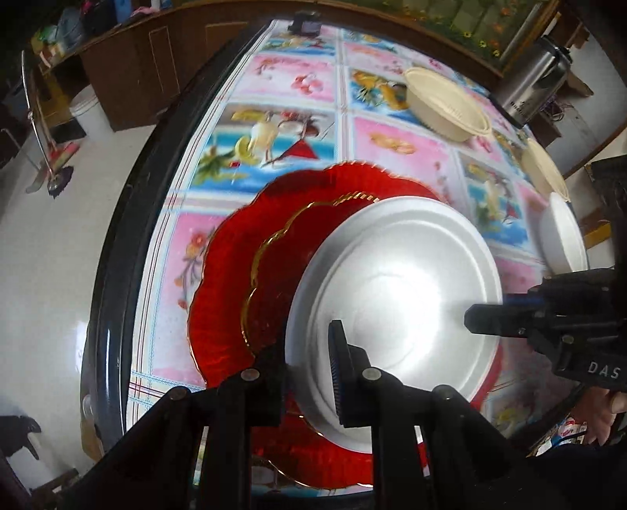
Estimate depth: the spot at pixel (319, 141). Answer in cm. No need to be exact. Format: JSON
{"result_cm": 22}
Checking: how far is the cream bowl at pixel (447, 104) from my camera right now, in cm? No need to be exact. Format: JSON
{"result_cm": 29}
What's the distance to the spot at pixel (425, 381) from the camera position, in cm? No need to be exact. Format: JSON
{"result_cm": 14}
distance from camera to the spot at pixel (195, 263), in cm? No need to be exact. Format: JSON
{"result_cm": 16}
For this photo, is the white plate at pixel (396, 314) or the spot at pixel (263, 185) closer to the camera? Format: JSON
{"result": "white plate at pixel (396, 314)"}
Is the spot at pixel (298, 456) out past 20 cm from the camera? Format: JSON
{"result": false}
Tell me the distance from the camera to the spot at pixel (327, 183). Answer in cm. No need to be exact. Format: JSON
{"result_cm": 16}
